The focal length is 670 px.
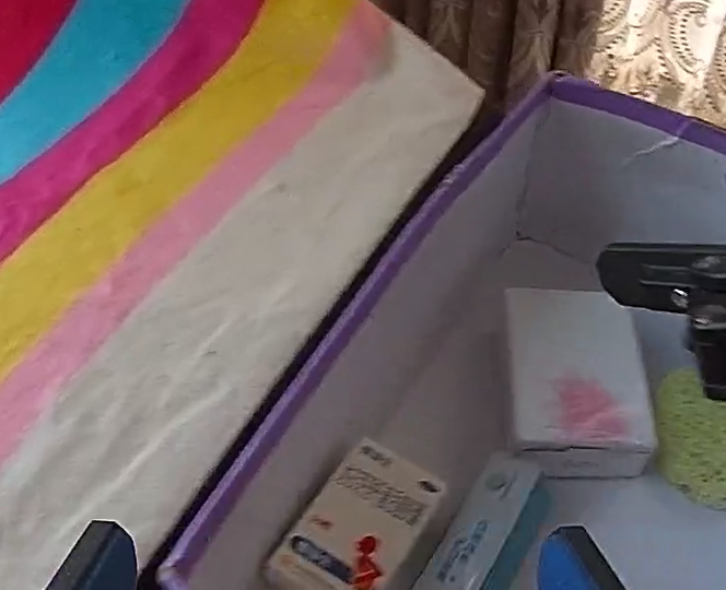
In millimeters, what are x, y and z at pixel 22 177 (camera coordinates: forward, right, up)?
(270, -150, 55)

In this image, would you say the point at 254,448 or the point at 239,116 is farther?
the point at 239,116

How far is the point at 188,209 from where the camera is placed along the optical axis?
255mm

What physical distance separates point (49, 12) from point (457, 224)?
0.833 feet

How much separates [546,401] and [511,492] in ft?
0.15

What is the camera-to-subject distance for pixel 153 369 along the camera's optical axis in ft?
0.67

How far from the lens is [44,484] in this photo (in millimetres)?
175

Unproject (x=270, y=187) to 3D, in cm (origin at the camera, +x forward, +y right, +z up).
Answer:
(26.4, -3.6, 4.3)

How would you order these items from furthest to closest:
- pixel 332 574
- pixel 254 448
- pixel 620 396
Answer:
1. pixel 620 396
2. pixel 332 574
3. pixel 254 448

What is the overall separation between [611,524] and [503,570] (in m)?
0.06

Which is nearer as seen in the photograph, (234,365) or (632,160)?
(234,365)

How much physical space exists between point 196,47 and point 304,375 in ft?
0.68

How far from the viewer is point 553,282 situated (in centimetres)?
36.5

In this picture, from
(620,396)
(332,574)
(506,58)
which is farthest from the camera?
(506,58)

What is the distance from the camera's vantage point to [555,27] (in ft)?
2.87

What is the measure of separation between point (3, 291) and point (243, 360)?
0.10 meters

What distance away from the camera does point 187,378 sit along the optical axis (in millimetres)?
203

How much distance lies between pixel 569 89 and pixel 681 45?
0.76m

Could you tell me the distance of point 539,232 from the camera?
1.246 ft

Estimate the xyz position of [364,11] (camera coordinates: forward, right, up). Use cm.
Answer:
(33.0, 0.2, 14.8)

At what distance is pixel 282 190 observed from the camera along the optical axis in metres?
0.26

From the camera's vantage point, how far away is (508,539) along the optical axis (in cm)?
24.6

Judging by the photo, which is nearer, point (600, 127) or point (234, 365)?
point (234, 365)
